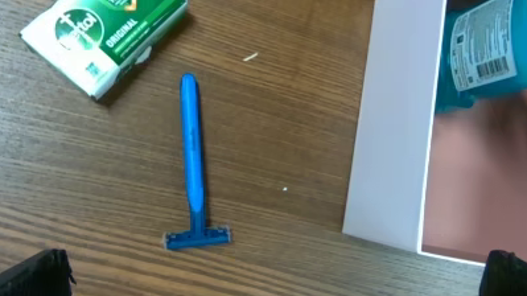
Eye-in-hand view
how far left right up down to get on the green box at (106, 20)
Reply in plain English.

Go 104 mm to the left and 12 mm up.

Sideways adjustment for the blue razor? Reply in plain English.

Close to 54 mm to the left.

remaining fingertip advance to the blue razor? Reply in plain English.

I'd say 164 mm.

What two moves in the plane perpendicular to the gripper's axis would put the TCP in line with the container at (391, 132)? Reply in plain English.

In the gripper's frame, pointing the fingers straight at the container at (391, 132) calls for a shift of 74 mm to the right and 58 mm down.

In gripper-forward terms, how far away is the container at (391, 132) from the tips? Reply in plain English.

Still 176 mm.

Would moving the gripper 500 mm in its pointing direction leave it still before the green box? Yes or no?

no

